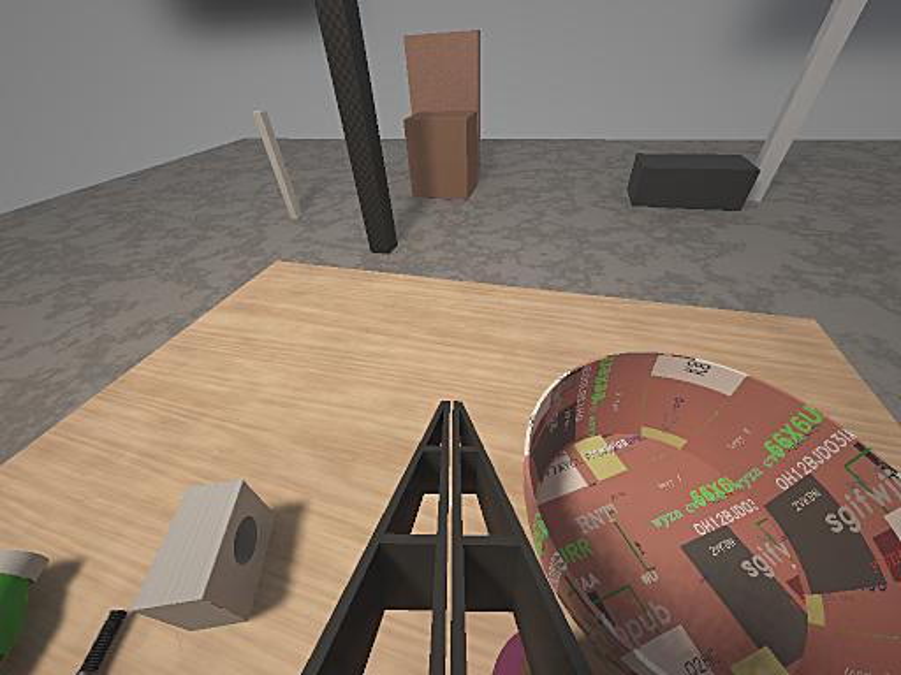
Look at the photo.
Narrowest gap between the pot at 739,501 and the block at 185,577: 18.5 cm
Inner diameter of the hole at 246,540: 2.9 cm
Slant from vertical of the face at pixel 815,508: 12°
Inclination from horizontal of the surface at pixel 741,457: 75°
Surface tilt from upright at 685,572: 90°
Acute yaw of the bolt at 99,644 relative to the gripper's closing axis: 85°
